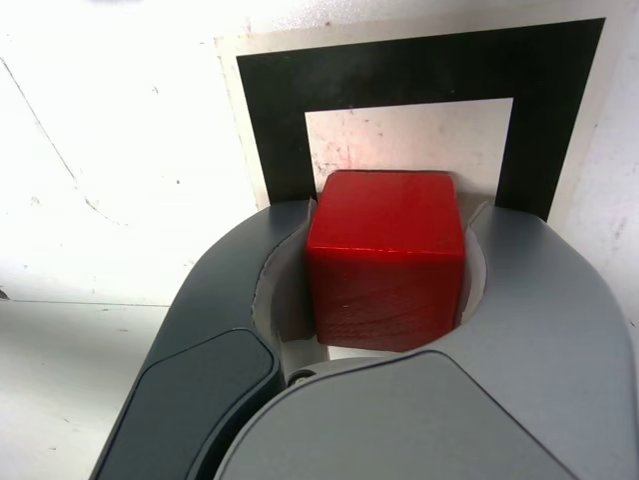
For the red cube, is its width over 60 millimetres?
Nope
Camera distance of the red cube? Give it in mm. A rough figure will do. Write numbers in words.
Ninety-seven millimetres
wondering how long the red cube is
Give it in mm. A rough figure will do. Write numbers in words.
Fifty-five millimetres
